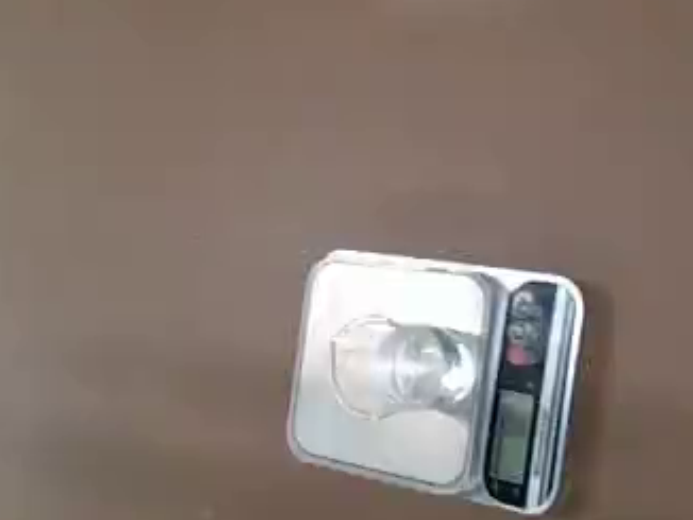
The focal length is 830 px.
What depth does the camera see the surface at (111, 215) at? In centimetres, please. 78.8 cm.
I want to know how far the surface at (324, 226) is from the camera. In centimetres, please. Close to 63.7 cm.
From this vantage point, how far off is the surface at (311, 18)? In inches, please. I'd estimate 26.4 in.
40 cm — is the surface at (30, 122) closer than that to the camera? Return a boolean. False
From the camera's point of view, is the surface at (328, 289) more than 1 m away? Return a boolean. False
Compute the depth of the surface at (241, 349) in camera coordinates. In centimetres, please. 67.3 cm from the camera.
